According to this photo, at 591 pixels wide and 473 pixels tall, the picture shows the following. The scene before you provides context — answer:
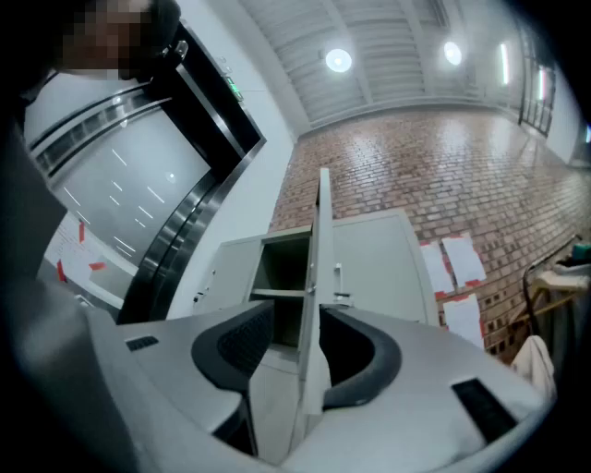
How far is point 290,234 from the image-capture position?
51.2cm

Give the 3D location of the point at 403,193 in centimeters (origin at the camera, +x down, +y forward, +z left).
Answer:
(-35.3, 99.6, -90.7)

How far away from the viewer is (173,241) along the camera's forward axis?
2.183 ft

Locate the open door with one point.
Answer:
(318,241)

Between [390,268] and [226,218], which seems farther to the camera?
[226,218]

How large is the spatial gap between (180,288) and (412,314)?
2.861ft

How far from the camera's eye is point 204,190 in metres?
0.92

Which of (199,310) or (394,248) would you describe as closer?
(394,248)

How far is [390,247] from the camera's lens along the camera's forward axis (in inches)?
13.85

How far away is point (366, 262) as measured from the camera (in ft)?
1.17

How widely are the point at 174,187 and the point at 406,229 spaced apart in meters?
1.25

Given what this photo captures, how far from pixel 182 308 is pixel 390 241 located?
892 millimetres

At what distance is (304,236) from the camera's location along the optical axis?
485 mm

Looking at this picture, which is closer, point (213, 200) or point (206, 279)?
point (206, 279)

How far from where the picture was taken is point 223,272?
580mm

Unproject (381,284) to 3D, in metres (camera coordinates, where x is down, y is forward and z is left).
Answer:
(0.124, 0.308, -0.214)

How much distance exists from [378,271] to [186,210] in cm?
107.3

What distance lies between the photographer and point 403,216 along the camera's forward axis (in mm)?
393
